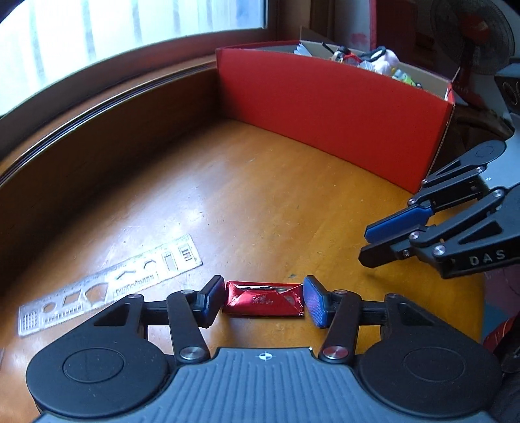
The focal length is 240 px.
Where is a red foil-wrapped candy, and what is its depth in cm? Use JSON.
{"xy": [260, 303], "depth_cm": 14.7}
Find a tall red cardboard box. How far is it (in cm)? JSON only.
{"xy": [325, 114], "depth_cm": 26.5}
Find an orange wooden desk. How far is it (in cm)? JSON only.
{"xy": [260, 202], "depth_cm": 23.2}
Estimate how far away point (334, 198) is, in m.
0.24
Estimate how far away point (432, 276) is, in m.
0.17
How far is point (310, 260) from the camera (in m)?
0.19
